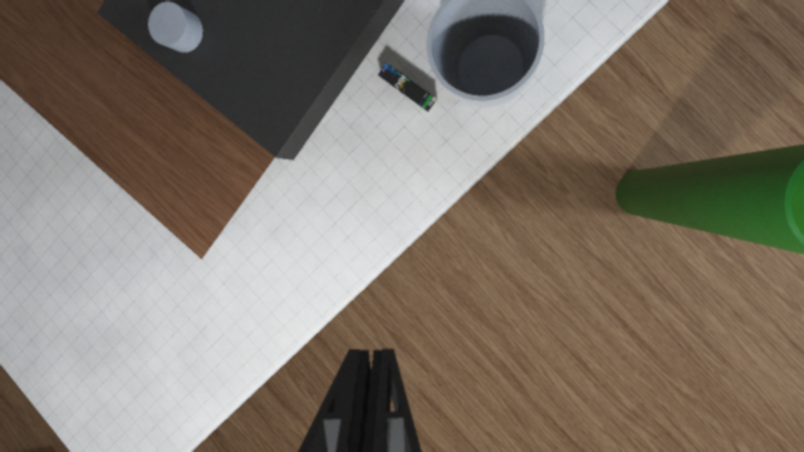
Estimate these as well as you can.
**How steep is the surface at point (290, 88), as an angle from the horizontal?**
about 0°

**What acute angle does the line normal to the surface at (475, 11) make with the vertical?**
about 83°

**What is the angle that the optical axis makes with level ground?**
about 77°

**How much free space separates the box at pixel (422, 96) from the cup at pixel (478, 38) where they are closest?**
about 1.7 cm

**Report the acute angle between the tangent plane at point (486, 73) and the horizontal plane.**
about 0°

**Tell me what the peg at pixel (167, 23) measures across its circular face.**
about 3.4 cm

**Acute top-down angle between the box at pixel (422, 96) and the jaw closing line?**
about 39°

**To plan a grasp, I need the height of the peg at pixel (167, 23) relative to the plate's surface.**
about 2.3 cm

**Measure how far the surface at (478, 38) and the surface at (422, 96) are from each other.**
about 6.5 cm

